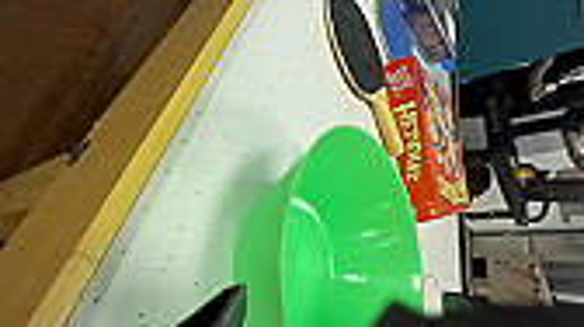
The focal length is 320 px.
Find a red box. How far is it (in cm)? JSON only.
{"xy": [429, 165], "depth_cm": 45.5}
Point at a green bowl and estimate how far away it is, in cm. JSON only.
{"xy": [328, 252], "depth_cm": 28.9}
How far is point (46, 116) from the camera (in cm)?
79.1
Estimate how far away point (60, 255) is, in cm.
13.8
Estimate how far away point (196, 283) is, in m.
0.190
